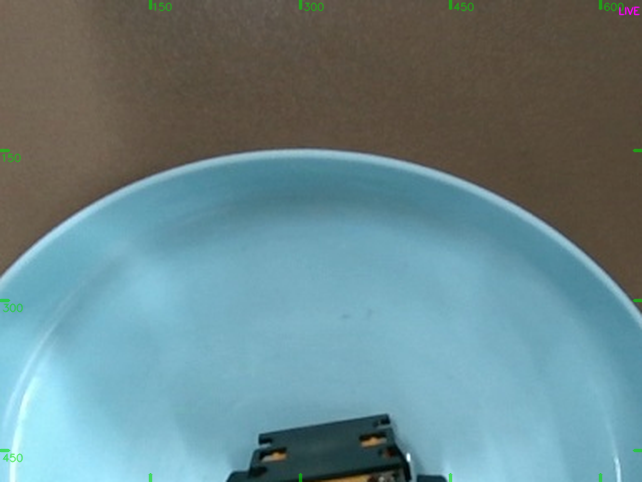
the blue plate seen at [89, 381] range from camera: 16.0 cm.
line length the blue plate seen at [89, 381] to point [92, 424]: 1.1 cm.
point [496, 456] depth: 15.3 cm.
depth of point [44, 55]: 16.4 cm.
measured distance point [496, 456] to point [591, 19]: 10.6 cm.
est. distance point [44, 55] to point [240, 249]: 6.7 cm.
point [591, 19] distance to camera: 14.9 cm.
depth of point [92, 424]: 16.1 cm.
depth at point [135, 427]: 16.1 cm.
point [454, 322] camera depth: 15.0 cm.
